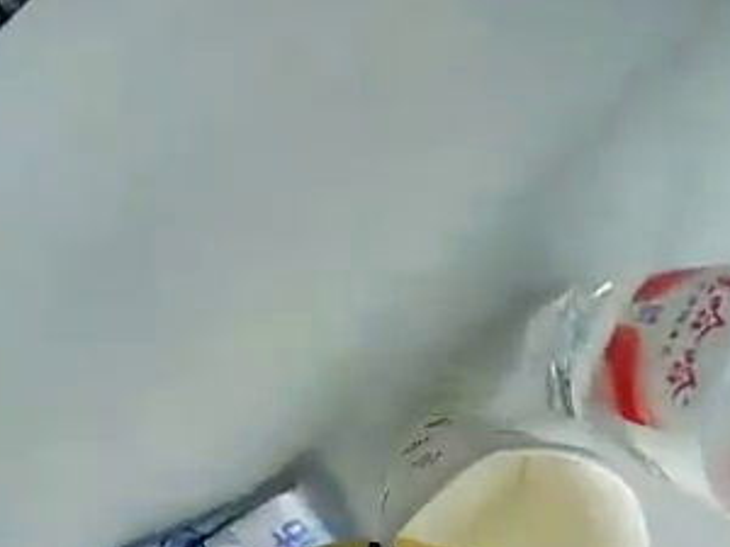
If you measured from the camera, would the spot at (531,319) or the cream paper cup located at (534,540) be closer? cream paper cup located at (534,540)
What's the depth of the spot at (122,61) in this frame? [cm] 18.4
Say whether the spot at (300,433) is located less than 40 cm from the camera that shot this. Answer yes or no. Yes.
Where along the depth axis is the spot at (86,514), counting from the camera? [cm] 17.1
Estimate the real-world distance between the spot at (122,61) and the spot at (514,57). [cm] 16.1
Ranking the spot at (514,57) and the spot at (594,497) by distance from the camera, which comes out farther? spot at (514,57)
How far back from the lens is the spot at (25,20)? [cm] 18.3
